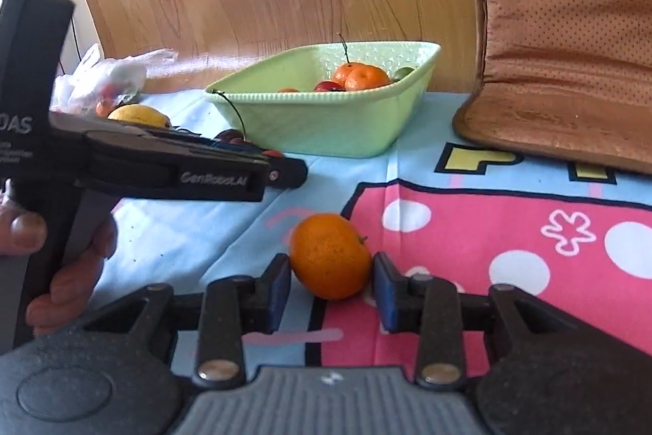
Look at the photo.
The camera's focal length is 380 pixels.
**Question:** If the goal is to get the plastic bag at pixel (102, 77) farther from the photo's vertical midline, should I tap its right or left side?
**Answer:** right

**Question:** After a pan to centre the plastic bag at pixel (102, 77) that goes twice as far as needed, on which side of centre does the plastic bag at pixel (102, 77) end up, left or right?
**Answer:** right

